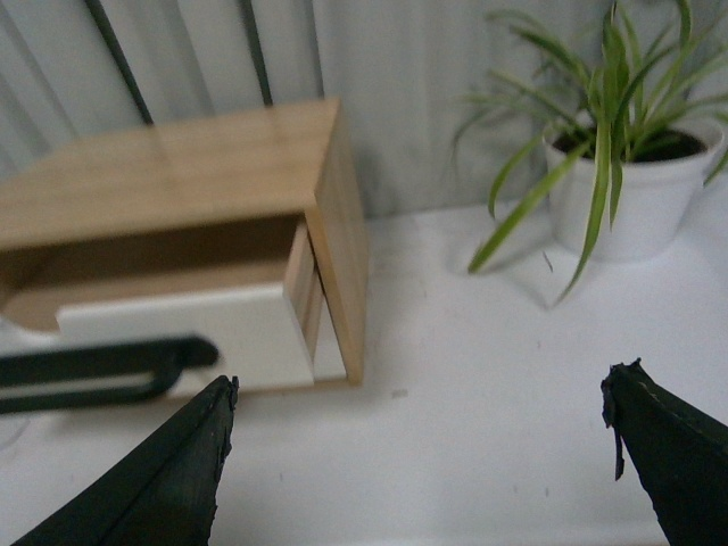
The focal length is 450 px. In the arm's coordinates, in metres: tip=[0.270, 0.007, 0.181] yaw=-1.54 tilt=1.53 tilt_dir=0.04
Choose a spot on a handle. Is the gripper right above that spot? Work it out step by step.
Handle: pixel (97, 370)
Going straight down, the gripper lands: below the image
Gap right in the image ≈ -0.187 m
Gap up in the image ≈ 0.127 m
Image right, in the arm's axes = (cos(yaw), sin(yaw)) = (cos(-1.54), sin(-1.54)) = (0.031, -1.000)
Image up, in the arm's axes = (-sin(yaw), cos(yaw)) = (1.000, 0.031)
Move = gap right × image right + gap up × image up = -0.187 × (0.031, -1.000) + 0.127 × (1.000, 0.031) = (0.121, 0.191) m
New position = tip + move = (0.270, 0.007) + (0.121, 0.191) = (0.391, 0.198) m
Length of the move = √(0.121² + 0.191²) = 0.226 m
Lined up (within 0.02 m)? 0.226 ≥ 0.02, so no
